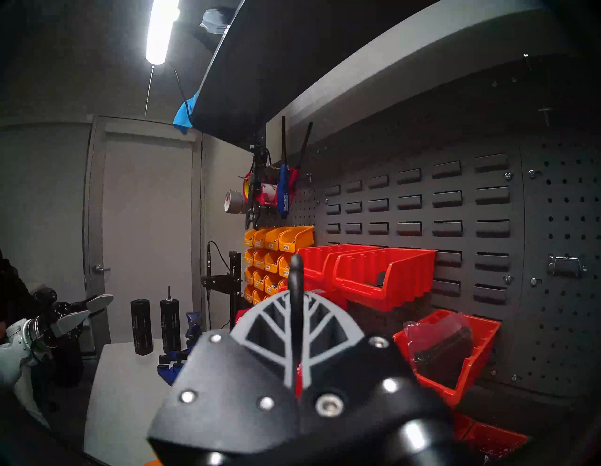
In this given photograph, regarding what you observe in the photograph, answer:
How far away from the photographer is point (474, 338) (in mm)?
312

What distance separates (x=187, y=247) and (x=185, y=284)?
395 mm

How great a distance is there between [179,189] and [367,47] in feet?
7.256

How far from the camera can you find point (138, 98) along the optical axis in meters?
2.045

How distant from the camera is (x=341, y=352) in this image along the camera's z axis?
71 millimetres

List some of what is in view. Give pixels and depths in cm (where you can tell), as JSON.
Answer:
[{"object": "black handle", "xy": [295, 276], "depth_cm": 11.3}, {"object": "metal bracket hook", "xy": [566, 266]}]

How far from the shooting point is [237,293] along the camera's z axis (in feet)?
2.781

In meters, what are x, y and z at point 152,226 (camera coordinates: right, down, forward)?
(-1.426, -0.047, 2.161)

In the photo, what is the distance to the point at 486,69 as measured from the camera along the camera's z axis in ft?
0.960

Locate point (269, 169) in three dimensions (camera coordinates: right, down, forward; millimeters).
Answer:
(-106, -245, 901)

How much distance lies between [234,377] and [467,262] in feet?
1.329

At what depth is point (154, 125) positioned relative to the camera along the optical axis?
2139 millimetres

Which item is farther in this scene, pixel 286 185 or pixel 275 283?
pixel 275 283

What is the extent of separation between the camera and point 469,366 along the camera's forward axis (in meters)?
0.207

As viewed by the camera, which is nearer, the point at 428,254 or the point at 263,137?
the point at 428,254

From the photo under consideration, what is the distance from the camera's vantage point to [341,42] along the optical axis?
0.484 meters

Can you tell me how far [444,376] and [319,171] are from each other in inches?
22.04

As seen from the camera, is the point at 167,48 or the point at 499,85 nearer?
the point at 499,85
